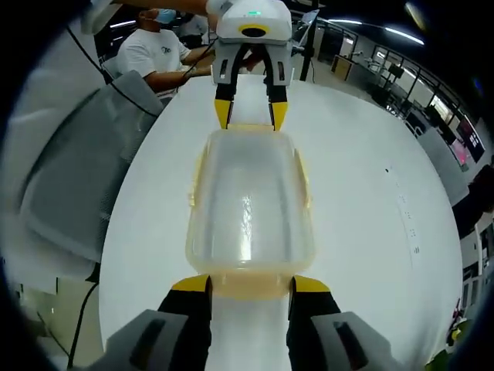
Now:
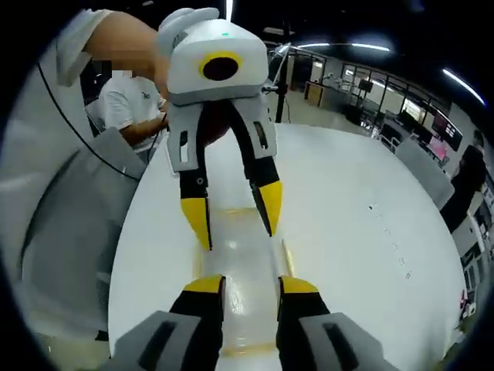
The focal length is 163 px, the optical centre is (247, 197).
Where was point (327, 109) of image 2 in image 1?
[353, 85]
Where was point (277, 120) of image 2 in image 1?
[301, 78]
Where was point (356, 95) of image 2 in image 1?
[385, 78]
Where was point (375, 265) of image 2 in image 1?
[386, 227]
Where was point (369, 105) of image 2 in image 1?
[397, 90]
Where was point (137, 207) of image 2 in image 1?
[152, 139]
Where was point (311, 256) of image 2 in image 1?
[324, 199]
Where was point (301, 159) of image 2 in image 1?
[322, 113]
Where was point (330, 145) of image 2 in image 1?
[352, 109]
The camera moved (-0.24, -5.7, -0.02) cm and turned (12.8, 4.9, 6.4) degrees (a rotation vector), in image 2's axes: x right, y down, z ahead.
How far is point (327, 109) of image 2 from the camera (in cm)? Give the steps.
Match in image 1: (353, 85)
Lens distortion: too large to triangulate
Depth by eye ≈ 399.1 cm
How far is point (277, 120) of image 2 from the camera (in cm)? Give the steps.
Match in image 1: (301, 78)
Lens distortion: too large to triangulate
Depth by eye ≈ 89.7 cm
